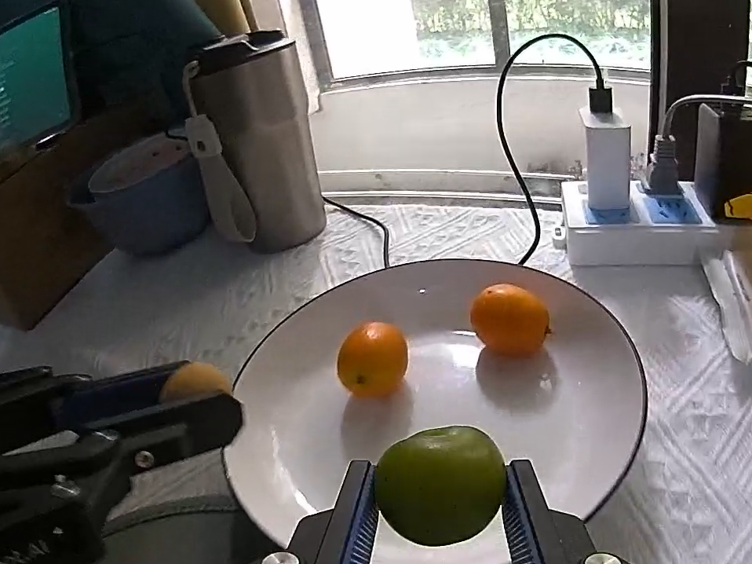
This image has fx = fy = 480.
Input: With y measured downward from the top of the image, whose center has the lower y number, the power strip or the yellow fruit at (373, 359)? Return JSON.
Output: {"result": "the power strip"}
Input: If the image were displayed upside down on a monitor, which of the yellow fruit at (373, 359) or the power strip would a viewer see further up the screen? Return JSON.
Output: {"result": "the yellow fruit"}
Input: If motion from the yellow fruit at (373, 359)'s position to the power strip's position continued one more equal step, would it end up to the right or left of the power strip? Return JSON.
Output: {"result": "right"}
Input: If columns are counted from the image's right edge, is the power strip's column number minus the yellow fruit at (373, 359)'s negative or positive? Return JSON.
Output: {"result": "negative"}
Input: The white plate at (569, 408) would end up on which side, left or right, if the picture were turned through 180°? Return JSON.
Output: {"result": "left"}
